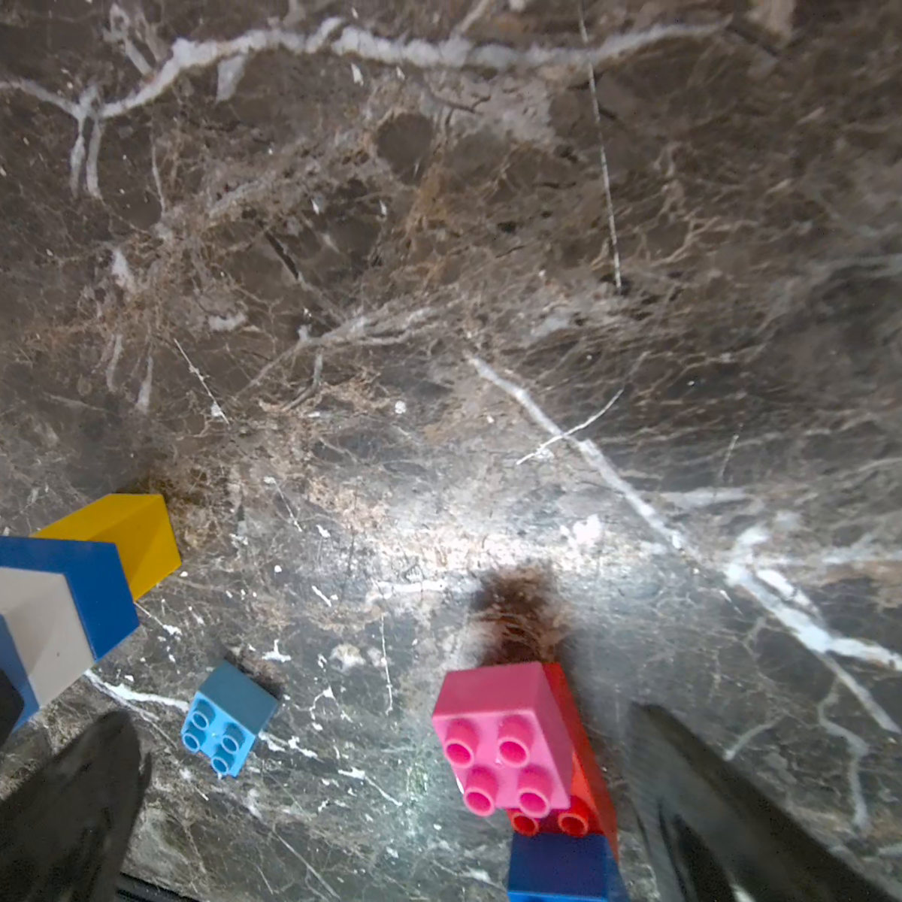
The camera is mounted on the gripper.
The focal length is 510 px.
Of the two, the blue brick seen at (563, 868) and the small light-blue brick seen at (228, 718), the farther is the small light-blue brick.
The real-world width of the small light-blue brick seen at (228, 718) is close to 1.3 inches.
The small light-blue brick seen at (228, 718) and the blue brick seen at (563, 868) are 5.4 inches apart.
